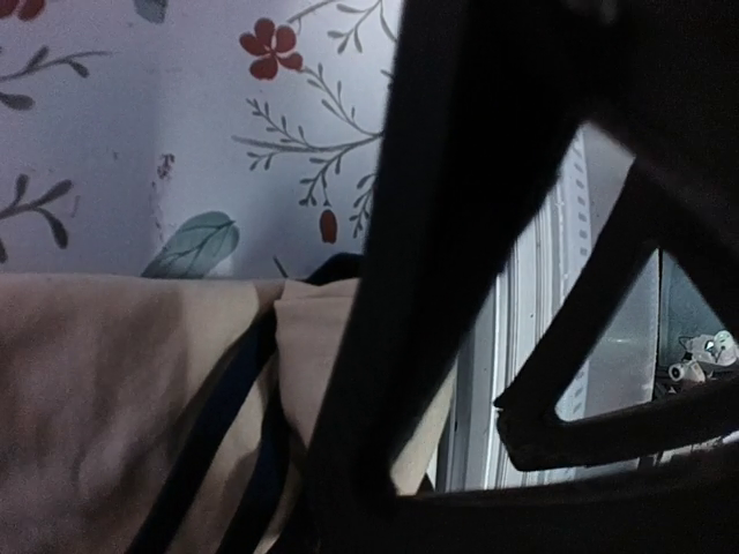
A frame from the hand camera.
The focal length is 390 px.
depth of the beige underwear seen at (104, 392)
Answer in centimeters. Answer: 5.5 cm
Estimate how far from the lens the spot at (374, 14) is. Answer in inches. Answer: 4.4 in
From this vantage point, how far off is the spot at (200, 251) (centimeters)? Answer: 7.7 cm
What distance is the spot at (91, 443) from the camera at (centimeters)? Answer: 5.3 cm
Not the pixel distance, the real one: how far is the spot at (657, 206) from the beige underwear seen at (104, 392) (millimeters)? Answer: 116 mm
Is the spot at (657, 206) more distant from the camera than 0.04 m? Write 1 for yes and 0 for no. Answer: 1
